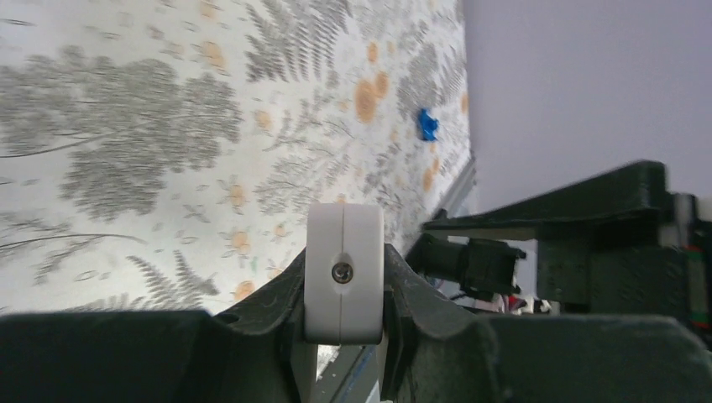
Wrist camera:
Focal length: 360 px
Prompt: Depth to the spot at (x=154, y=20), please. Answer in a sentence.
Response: The spot at (x=154, y=20) sits 0.202 metres from the camera.

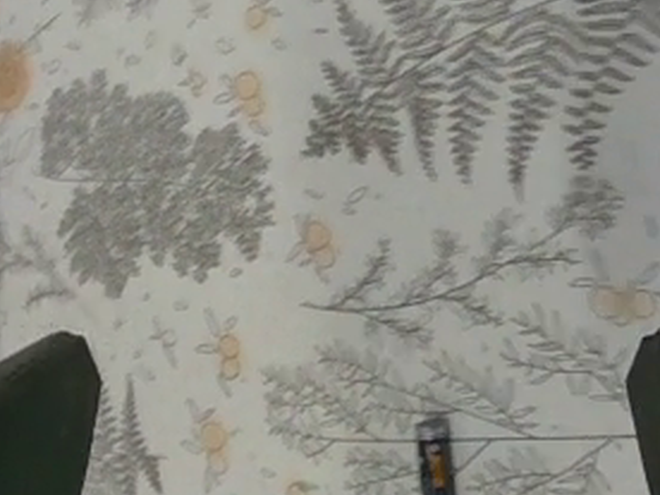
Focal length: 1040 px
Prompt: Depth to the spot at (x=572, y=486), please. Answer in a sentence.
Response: The spot at (x=572, y=486) sits 0.304 metres from the camera.

